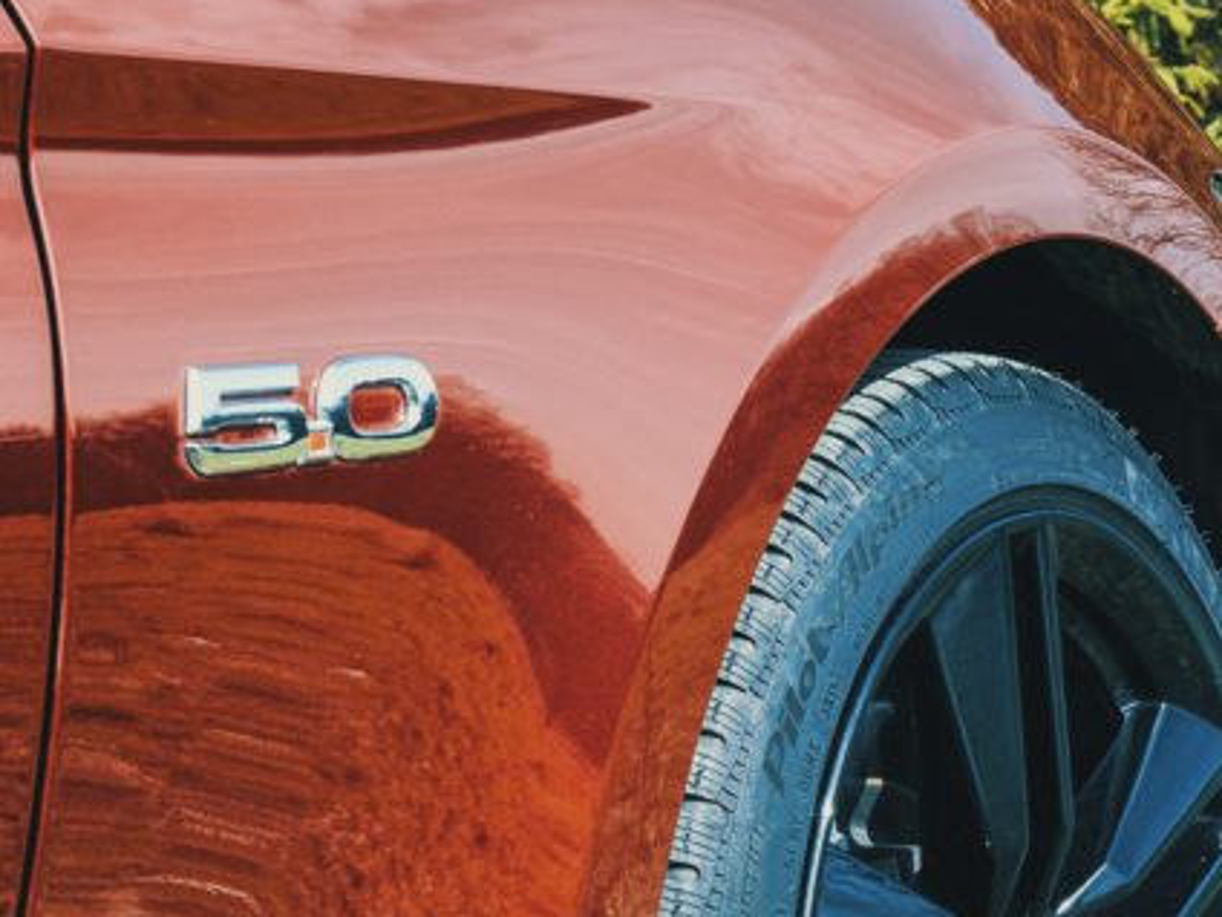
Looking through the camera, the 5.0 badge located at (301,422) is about 126 centimetres away.
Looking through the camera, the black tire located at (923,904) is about 155 centimetres away.
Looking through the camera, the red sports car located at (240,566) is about 124 centimetres away.
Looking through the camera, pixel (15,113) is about 121 centimetres away.
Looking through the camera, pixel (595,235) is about 138 centimetres away.
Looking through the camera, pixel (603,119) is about 141 centimetres away.
